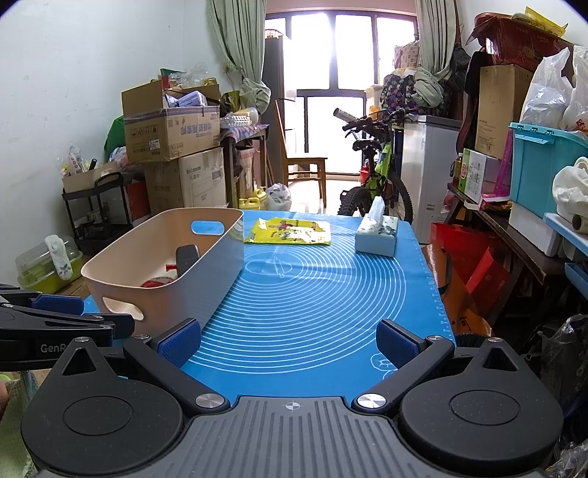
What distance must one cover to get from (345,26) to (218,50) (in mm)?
1783

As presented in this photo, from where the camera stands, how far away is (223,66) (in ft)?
6.147

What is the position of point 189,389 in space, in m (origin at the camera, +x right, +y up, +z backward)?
(-0.026, -0.033, -0.060)

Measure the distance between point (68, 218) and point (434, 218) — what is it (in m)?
2.164

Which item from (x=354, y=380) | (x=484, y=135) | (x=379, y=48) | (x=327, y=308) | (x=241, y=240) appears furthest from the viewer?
(x=379, y=48)

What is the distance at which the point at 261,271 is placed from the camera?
1.839ft

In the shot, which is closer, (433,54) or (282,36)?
(433,54)

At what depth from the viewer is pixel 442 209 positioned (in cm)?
142.6

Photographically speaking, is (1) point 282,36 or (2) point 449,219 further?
(1) point 282,36

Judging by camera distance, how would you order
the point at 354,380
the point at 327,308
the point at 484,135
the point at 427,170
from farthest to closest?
the point at 427,170
the point at 484,135
the point at 327,308
the point at 354,380

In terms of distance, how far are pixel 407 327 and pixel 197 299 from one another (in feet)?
1.050

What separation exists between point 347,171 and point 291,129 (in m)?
1.012

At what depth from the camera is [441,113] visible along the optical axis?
1803 millimetres

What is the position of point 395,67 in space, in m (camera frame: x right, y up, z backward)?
(1.038, 1.930, -2.147)

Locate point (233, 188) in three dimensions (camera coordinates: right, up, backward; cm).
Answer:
(-37.8, 43.7, -165.9)

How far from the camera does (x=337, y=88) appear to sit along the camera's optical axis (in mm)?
2884

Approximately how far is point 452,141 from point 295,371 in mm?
1601

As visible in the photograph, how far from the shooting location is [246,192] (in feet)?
6.428

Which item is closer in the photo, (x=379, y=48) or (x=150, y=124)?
(x=150, y=124)

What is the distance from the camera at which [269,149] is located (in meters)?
2.316

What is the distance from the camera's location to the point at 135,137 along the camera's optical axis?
1021mm

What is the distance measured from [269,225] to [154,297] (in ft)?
1.585

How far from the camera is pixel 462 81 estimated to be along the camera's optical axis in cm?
147.0
